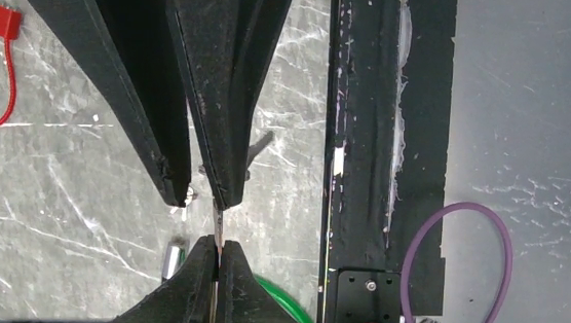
Q1. how far is the spot at (97, 128) from the spot at (517, 62) in real life
A1. Best guess: 45.0 centimeters.

Q2. Can you tell how far the spot at (442, 199) is from the camera?
A2. I'd say 48.8 centimeters.

Q3. Range to the spot at (97, 128)?
A3. 48.4 centimeters from the camera.

Q4. I'd like to know the distance between the spot at (516, 97) and the spot at (298, 44).
A4. About 23.1 centimeters, straight-line.

Q5. What is the distance between the camera and the spot at (516, 97)?
A5. The depth is 48.5 centimeters.

Q6. The spot at (517, 62) closer than 110 centimeters to the lens?
A6. Yes.

